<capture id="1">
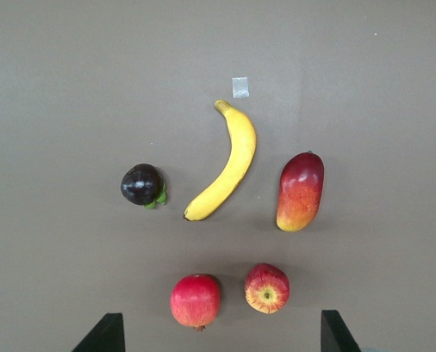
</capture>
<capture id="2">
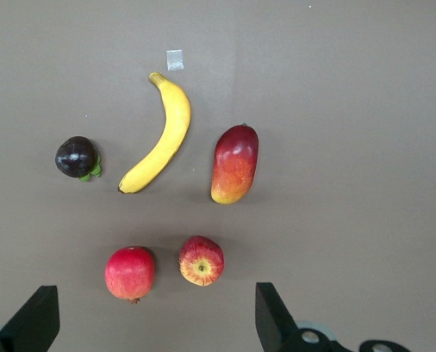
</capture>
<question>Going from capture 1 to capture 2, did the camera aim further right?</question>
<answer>Yes.</answer>
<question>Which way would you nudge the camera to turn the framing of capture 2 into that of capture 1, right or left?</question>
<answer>Left.</answer>
